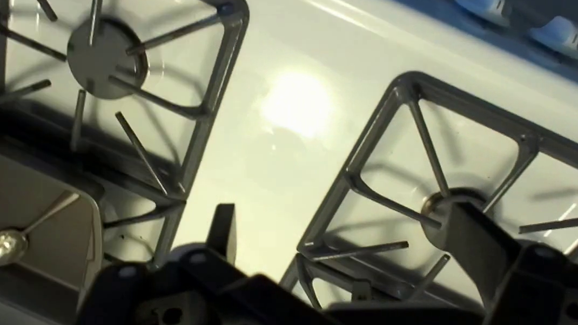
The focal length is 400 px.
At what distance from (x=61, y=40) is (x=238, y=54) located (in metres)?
0.196

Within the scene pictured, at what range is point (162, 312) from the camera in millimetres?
110

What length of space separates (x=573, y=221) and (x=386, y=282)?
0.625 feet

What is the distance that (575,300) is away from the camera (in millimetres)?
116

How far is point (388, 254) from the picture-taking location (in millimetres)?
462

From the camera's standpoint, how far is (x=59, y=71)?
42.6 centimetres

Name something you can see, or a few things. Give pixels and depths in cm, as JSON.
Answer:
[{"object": "spoon", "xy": [5, 247], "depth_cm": 49.5}, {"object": "pan grate", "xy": [222, 62], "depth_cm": 39.0}, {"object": "pot grate", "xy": [375, 133], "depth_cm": 39.5}, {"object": "stovetop", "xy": [267, 187], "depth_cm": 43.9}]

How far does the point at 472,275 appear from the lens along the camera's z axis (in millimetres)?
144

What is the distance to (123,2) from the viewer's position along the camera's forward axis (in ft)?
1.274

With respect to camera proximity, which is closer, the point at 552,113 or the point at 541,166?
the point at 552,113

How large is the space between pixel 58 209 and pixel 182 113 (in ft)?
0.716

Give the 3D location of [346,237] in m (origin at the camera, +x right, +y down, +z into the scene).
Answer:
(0.066, 0.087, 0.463)

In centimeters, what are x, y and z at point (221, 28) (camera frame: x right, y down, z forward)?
(-6.6, -12.9, 38.1)

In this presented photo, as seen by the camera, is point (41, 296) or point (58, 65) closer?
point (58, 65)

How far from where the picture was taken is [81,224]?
0.488 meters

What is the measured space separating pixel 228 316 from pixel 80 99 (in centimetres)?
39.9

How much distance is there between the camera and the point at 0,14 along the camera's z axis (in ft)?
1.333

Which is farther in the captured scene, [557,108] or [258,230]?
[258,230]
